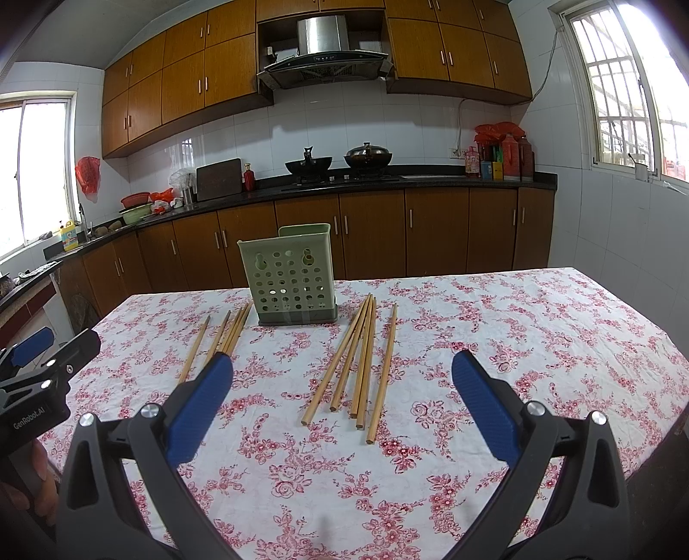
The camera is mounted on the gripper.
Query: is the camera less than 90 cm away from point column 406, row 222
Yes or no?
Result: no
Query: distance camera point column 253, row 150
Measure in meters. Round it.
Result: Close to 1.82 m.
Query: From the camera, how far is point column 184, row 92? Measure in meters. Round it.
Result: Somewhere near 1.28 m.
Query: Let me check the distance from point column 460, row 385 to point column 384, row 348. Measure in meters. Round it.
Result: About 0.24 m apart.
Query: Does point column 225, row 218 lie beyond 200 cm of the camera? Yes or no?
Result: no
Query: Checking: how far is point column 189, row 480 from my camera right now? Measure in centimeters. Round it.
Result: Close to 16 cm.
